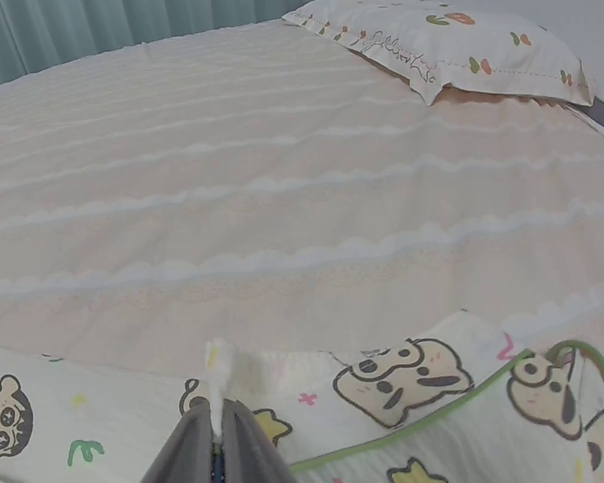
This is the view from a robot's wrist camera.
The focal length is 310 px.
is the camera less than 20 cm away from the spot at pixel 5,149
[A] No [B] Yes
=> [A]
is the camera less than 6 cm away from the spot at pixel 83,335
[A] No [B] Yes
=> [A]
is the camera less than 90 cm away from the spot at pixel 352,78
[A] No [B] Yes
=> [B]
